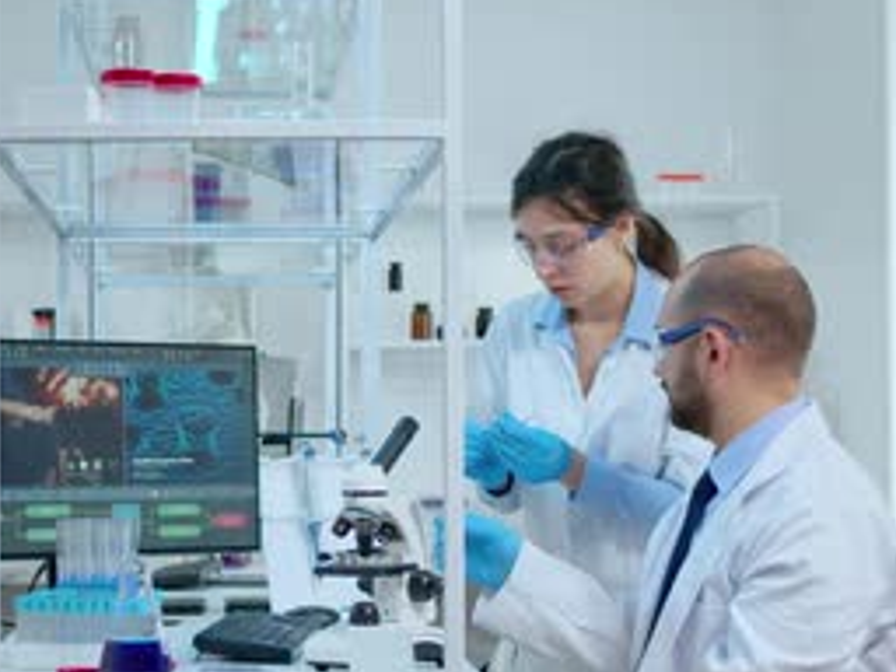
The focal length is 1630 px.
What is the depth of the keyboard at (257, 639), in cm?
192.2
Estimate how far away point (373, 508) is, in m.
2.381
